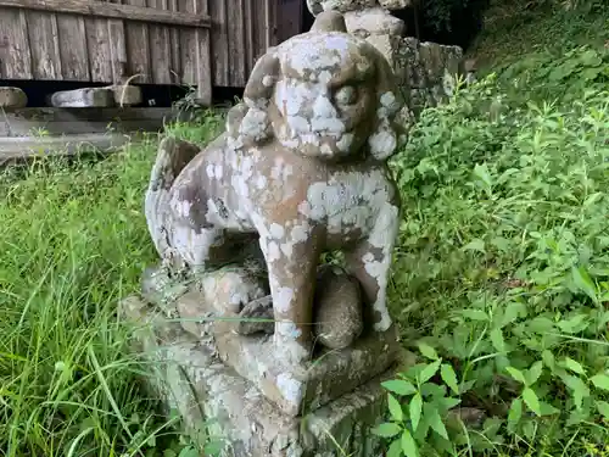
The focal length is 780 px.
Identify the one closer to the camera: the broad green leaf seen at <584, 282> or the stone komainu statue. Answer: The stone komainu statue.
